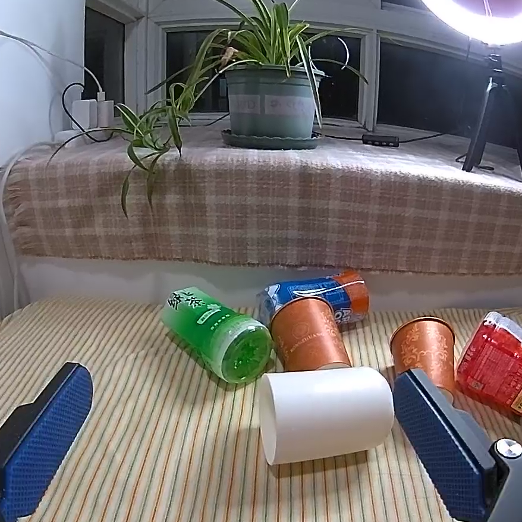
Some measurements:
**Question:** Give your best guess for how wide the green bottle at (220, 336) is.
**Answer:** 5.9 centimetres or so.

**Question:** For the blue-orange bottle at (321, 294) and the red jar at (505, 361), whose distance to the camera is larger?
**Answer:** The farther one is the blue-orange bottle.

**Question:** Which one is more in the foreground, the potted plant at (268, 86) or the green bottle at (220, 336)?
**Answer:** Looks like the green bottle.

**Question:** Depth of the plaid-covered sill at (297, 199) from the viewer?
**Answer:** 42.5 centimetres from the camera.

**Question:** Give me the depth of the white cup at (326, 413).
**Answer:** Roughly 24.3 centimetres from the viewpoint.

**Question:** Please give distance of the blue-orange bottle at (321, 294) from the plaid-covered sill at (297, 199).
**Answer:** Looks like 11.5 centimetres.

